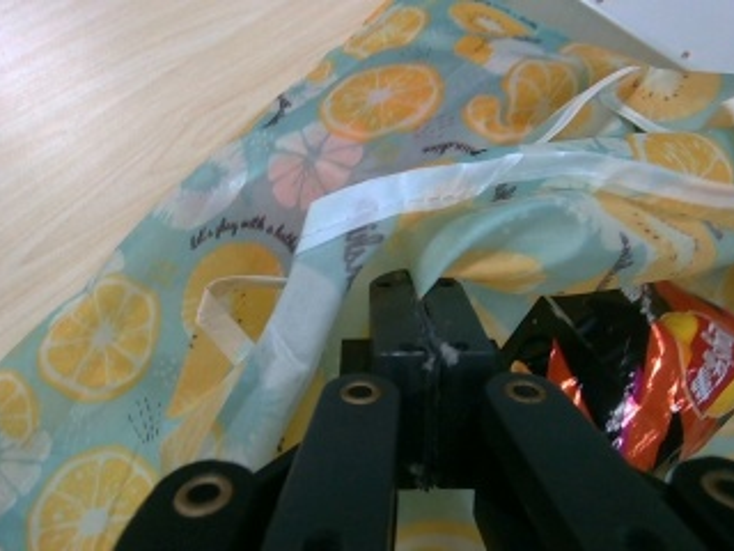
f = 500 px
Seen from the camera, which is farther off, the spot at (58, 347) or the spot at (425, 478)?
the spot at (58, 347)
Measure the spot at (193, 448) to the spot at (459, 44), straight line. Use meters. Roughly is fine.
0.21 metres
Say the depth of the spot at (689, 437). Use meters. Roughly is fine.
0.17 metres
does the camera sit more than 0.5 metres from the spot at (459, 44)
no
Could you estimate how far the spot at (193, 448) is from the camera, in meters? Roughly is fine.
0.19 metres
what is the distance from camera to the spot at (129, 152) minus the distance to the spot at (322, 166)
Use meters. Roughly is fine.
0.05 metres
Estimate, in the real 3D scene, the distance from the spot at (689, 437) to the spot at (322, 166). Use meters. Roughly is fine.
0.17 metres
